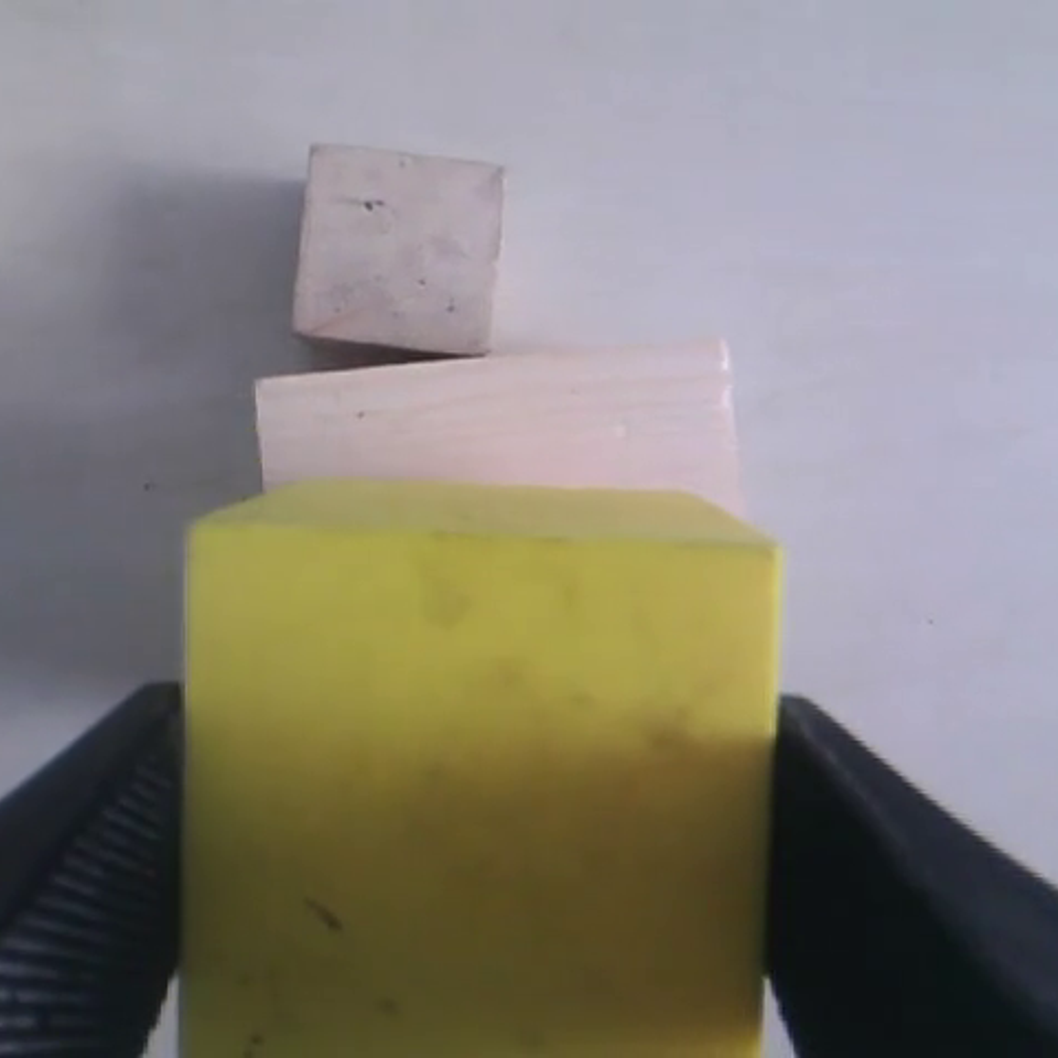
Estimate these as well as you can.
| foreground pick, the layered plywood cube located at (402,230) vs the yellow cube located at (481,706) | The yellow cube. |
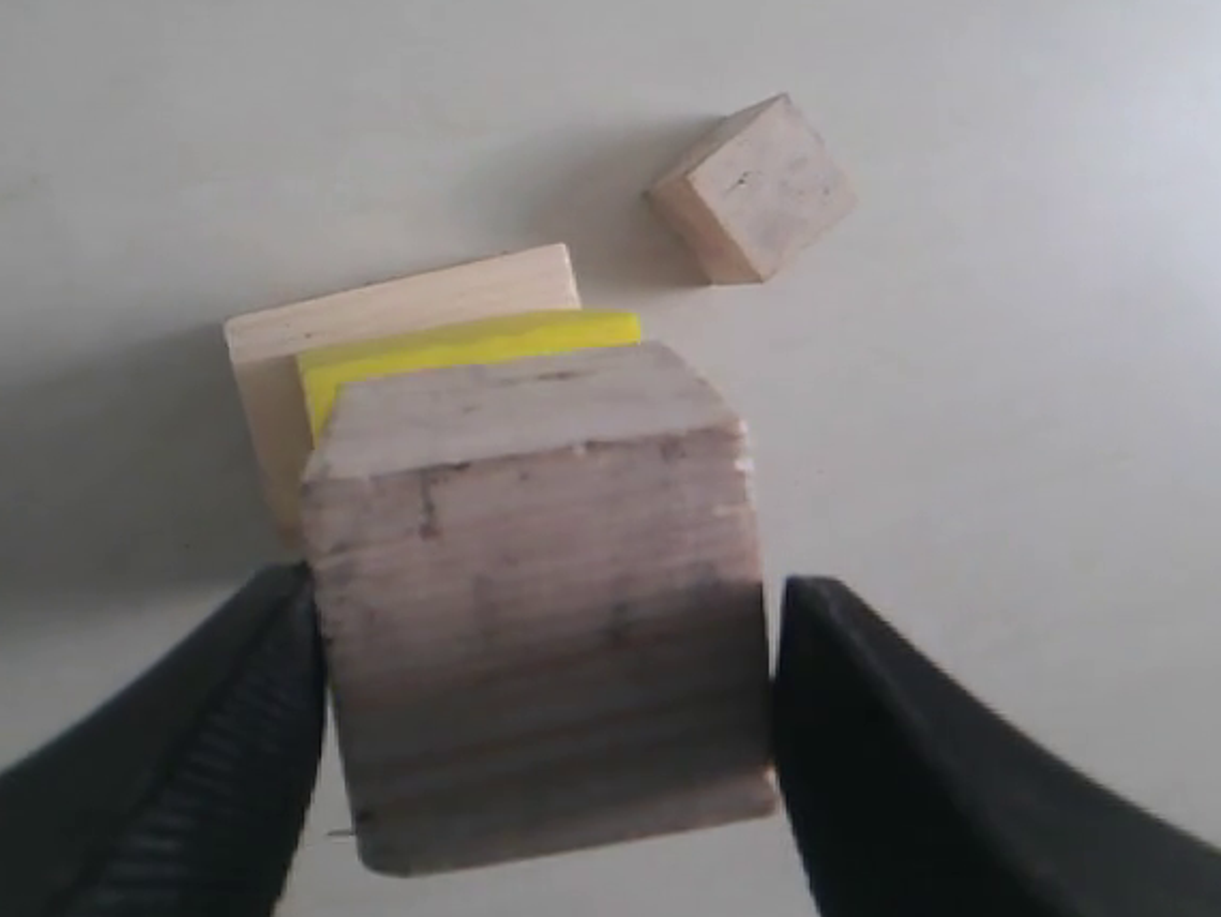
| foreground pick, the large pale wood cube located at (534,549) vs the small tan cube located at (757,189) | The large pale wood cube. |
